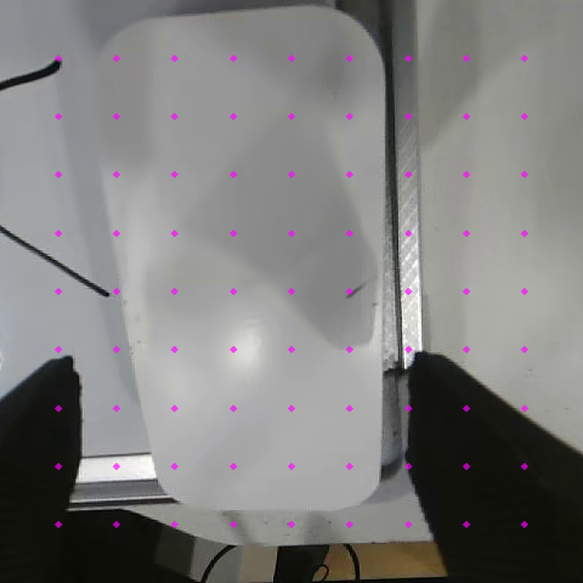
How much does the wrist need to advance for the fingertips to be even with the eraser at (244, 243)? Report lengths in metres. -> Looks like 0.020 m.
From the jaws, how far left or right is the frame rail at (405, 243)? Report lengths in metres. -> Should be 0.045 m right.
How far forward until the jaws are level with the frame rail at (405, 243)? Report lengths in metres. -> 0.048 m in the pointing direction.
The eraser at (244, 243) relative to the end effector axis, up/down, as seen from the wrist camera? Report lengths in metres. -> That's 0.025 m up, gripper frame.
